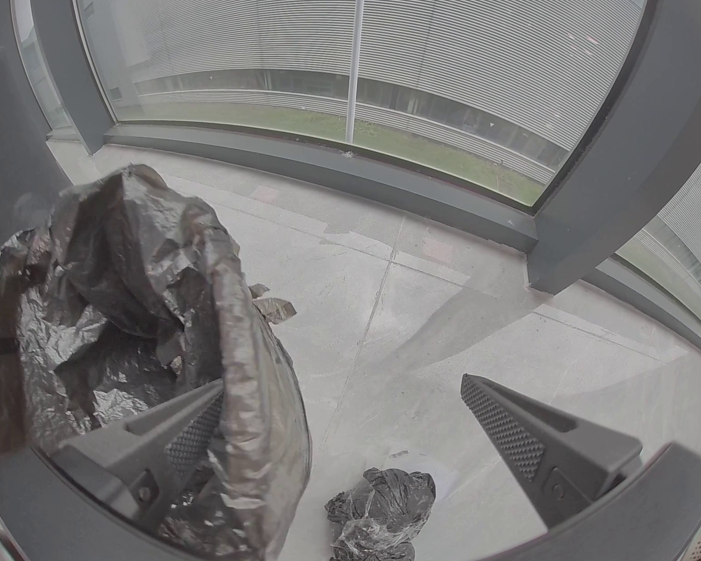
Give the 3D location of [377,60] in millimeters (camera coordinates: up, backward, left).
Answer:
(360, -287, -47)

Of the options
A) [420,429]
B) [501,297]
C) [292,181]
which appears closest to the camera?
[420,429]

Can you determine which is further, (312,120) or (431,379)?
(312,120)

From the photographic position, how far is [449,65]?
0.259m

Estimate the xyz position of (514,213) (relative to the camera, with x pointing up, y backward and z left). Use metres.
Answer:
(0.123, -0.381, -0.315)

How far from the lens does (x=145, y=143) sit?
479 mm

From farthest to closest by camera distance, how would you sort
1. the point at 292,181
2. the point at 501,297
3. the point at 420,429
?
the point at 292,181, the point at 501,297, the point at 420,429

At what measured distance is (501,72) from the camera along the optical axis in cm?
23.7

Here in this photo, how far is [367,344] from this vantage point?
302 mm

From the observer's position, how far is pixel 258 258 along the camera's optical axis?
1.155ft

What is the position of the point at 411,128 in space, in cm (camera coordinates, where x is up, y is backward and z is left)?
(27.6, -37.0, -11.5)

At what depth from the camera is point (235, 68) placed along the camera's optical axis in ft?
1.128

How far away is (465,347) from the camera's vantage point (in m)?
0.305

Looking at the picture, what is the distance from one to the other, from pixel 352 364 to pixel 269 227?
261 millimetres

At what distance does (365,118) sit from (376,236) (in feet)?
0.762

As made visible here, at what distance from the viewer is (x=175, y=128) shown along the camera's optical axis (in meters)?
0.471

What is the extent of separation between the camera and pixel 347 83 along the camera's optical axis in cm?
33.4

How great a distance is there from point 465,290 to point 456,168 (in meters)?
0.238

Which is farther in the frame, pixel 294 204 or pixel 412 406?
pixel 294 204

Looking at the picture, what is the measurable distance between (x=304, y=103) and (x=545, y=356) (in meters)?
0.632

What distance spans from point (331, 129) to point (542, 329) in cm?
54.1

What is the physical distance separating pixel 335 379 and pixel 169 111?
0.813 meters
